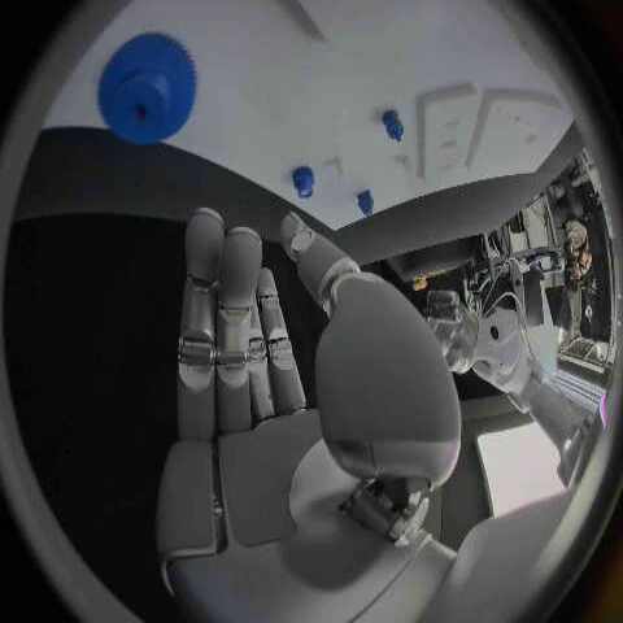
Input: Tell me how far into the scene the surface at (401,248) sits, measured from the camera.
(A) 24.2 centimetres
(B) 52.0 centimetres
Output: (B) 52.0 centimetres
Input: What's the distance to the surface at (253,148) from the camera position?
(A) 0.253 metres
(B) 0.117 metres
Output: (B) 0.117 metres
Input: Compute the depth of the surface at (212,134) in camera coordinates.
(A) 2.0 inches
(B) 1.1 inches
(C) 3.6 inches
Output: (C) 3.6 inches
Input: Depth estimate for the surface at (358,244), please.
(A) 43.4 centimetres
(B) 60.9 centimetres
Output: (A) 43.4 centimetres
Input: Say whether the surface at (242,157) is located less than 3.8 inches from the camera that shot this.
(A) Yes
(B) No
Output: (B) No
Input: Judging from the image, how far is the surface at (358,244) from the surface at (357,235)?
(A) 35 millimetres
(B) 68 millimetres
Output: (B) 68 millimetres
